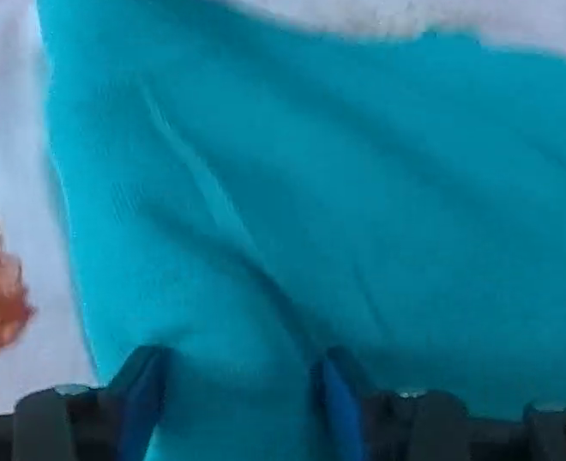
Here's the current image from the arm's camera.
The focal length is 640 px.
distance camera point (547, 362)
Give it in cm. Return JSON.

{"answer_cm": 17.6}

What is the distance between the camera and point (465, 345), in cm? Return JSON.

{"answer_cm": 17.5}

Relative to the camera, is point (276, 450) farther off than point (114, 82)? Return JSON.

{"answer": false}

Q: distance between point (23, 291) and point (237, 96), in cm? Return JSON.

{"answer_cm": 9.6}

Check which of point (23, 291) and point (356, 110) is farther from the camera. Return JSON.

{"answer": "point (356, 110)"}

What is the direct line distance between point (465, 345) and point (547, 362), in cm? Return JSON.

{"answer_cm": 2.8}

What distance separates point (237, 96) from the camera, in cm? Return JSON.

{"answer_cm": 21.2}

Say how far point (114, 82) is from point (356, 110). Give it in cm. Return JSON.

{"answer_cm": 8.7}

